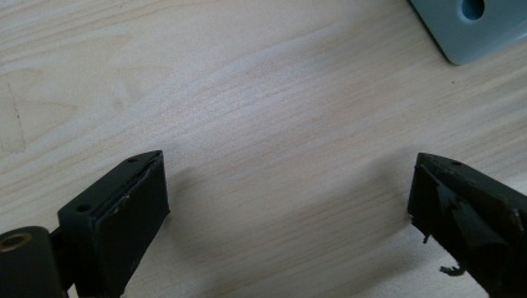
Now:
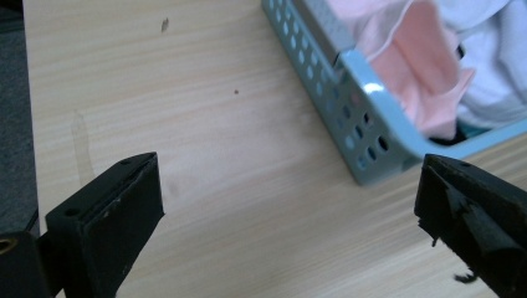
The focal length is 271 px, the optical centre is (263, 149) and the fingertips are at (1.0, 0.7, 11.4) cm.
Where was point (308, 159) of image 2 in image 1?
[358, 27]
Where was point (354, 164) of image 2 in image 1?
[441, 31]
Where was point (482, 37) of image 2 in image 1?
out of view
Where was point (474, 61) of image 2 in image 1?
out of view
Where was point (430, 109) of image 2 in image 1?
out of view
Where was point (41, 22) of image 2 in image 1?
out of view
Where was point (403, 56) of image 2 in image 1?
out of view
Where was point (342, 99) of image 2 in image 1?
out of view
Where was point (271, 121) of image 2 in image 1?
out of view
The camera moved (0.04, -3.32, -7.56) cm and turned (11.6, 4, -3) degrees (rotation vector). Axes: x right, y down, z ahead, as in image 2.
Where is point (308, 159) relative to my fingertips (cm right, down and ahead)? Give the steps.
In image 1: (358, 27)
Lens distortion: small
Without the rotation = (358, 27) rotated by (-11.6, -4, 3) degrees = (336, 94)
Shift in y = 94 - 159 = -65 px
Pixels from centre = 94 - 149 = -55 px
Depth = (focal length * move down - pixels from centre * move ahead) / shift = (271 * (-3.32) - (-55) * (-7.56)) / (-65) = (-899.72 - 415.8) / (-65) = -1315.52 / (-65) = 20.2 cm
Right of the camera = (x - centre x) * depth / focal length = (308 - 263) * 20.2 / 271 = 3.4 cm
Down from the camera = (y - centre y) * depth / focal length = (159 - 149) * 20.2 / 271 = 0.7 cm
From the fingertips = (right, down, depth) - fingertips = (3.4, 0.7, 20.2) - (1.0, 0.7, 11.4) = (2.4, 0.0, 8.8) cm
Between the fingers? no
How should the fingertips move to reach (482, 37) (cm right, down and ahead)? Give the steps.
In image 1: out of view, so can't triangulate
Depth ≈ 23.8 cm
Right of the camera ≈ 19.5 cm
Down from the camera ≈ -9.9 cm
From the fingertips = (right, down, depth) - fingertips = (19.5, -9.9, 23.8) - (1.0, 0.7, 11.4) = (18.5, -10.6, 12.4) cm
Between the fingers? no
